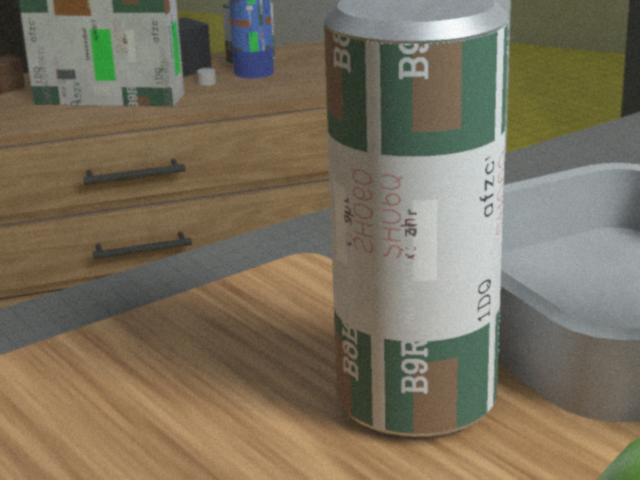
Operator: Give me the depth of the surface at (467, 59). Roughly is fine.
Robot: 13 in
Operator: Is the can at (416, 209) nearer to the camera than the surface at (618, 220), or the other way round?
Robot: the can at (416, 209)
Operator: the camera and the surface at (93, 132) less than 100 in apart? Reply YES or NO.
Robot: YES
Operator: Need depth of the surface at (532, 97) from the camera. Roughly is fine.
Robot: 134 in
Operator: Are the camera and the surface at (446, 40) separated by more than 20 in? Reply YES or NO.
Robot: NO
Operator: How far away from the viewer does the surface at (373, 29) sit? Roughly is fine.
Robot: 13 in
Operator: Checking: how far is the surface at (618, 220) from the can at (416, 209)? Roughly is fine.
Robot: 8 in
